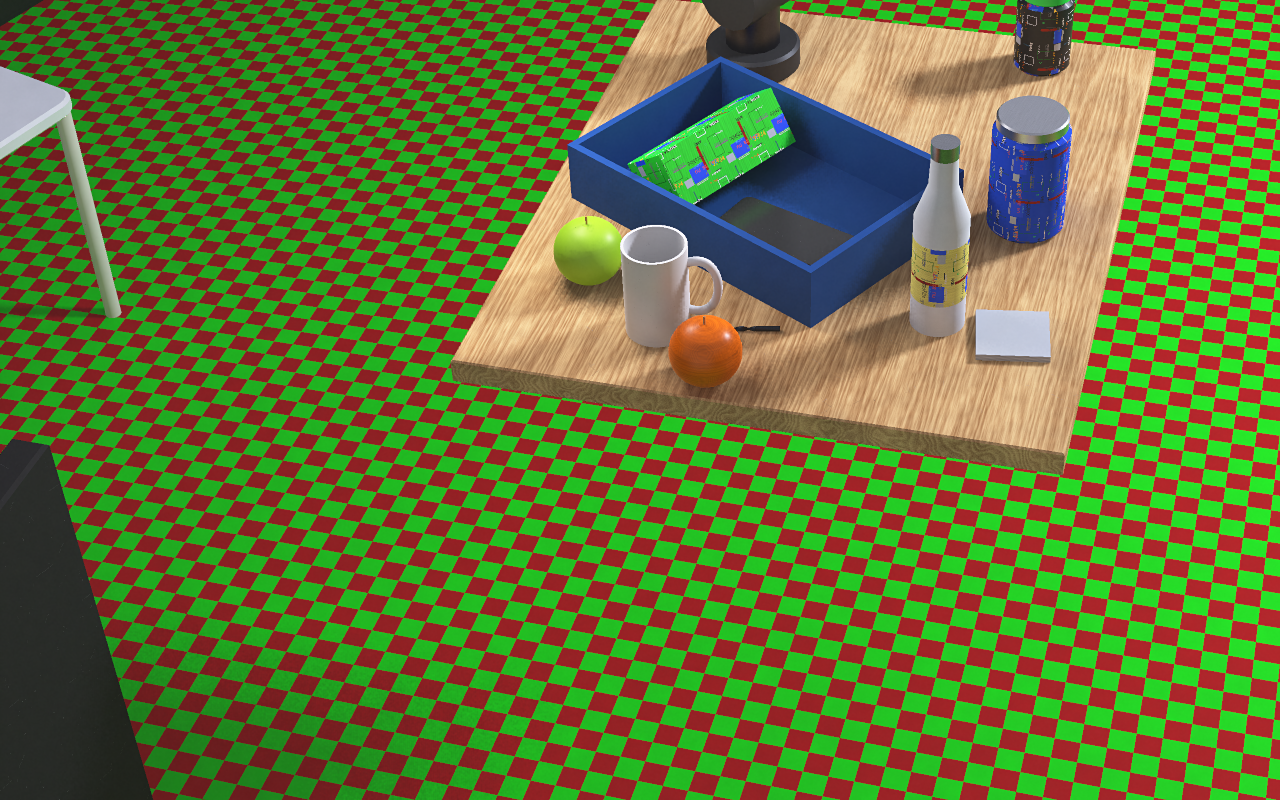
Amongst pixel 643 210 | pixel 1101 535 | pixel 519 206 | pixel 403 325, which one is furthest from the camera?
pixel 519 206

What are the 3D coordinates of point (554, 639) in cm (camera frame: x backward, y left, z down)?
(-331.7, 12.9, 36.2)

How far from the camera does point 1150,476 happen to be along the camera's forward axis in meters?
3.531

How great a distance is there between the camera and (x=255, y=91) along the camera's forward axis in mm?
4575

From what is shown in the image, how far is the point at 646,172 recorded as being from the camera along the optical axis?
2528 millimetres

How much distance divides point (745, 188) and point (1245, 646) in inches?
46.16

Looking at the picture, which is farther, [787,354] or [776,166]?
[776,166]

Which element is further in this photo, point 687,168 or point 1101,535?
point 1101,535

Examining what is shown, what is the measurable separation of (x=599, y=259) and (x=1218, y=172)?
2112 mm

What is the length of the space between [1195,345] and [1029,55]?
46.76 inches

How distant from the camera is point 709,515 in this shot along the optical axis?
3512mm

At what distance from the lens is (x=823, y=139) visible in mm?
2617

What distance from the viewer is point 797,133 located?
2646mm

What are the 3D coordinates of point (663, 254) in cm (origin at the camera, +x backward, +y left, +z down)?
(-238.4, -2.6, -15.8)

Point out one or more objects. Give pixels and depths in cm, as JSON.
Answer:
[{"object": "phone", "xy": [785, 229], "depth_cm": 251.8}, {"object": "jar", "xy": [1029, 169], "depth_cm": 242.2}]

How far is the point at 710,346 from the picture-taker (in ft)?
7.467

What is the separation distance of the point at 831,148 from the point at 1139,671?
1046 mm

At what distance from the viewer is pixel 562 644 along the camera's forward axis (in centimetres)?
330.8
